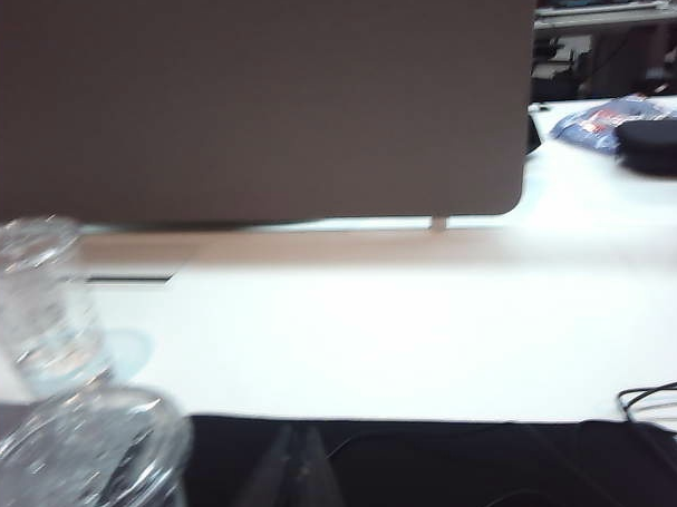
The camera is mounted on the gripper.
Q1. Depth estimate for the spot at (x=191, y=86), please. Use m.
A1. It's roughly 0.627 m from the lens.

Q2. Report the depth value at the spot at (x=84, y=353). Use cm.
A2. Its depth is about 42.0 cm.

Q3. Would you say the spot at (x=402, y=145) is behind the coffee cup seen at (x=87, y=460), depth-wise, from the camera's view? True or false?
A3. True

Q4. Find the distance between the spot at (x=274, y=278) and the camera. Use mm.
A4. The camera is 609 mm from the spot at (x=274, y=278).

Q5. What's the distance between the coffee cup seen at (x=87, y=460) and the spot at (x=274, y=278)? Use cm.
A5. Just about 38.5 cm.

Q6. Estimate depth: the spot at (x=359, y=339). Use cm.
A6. Looks like 48.3 cm.

